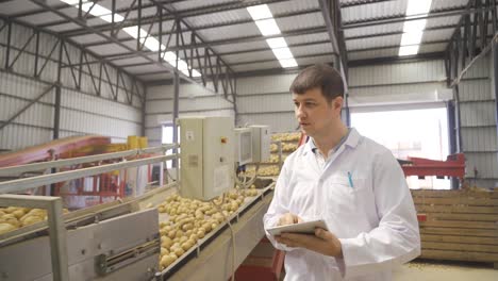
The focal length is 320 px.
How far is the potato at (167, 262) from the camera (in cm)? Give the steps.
Edge pixels: (160, 267), (176, 256)
Physical size ≈ 10.4 cm
Size in pixels = √((176 - 160)² + (267 - 256)²) = 19 px
Depth = focal length × physical size / size in pixels = 320 × 10.4 / 19 = 175.2 cm
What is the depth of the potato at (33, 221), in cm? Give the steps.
Edge pixels: (21, 223), (42, 217)
Physical size ≈ 11.1 cm
Size in pixels = √((42 - 21)² + (223 - 217)²) = 22 px
Depth = focal length × physical size / size in pixels = 320 × 11.1 / 22 = 161.5 cm
